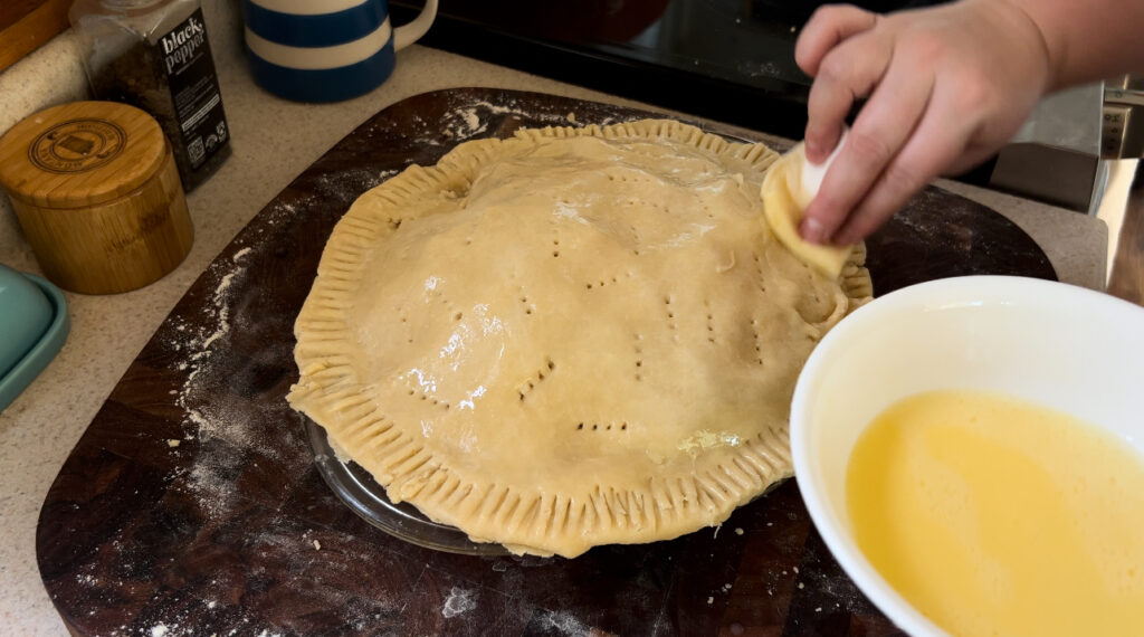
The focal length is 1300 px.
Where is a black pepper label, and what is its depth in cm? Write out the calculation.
Pixel: (193, 89)
Edges: (182, 21), (206, 161)
Apparent span = √((206 − 182)² + (161 − 21)²) = 142 px
Actual span ≈ 7.6 cm
Depth = focal length × actual span / apparent span = 1300 × 7.6 / 142 = 69.6 cm
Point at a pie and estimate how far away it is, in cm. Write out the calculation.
Pixel: (568, 335)
Edges: (297, 362), (869, 294)
Apparent span = √((869 − 297)² + (362 − 294)²) = 576 px
Actual span ≈ 25.8 cm
Depth = focal length × actual span / apparent span = 1300 × 25.8 / 576 = 58.2 cm
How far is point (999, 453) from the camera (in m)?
0.528
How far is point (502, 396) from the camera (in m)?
0.562
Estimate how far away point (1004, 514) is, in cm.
51.0
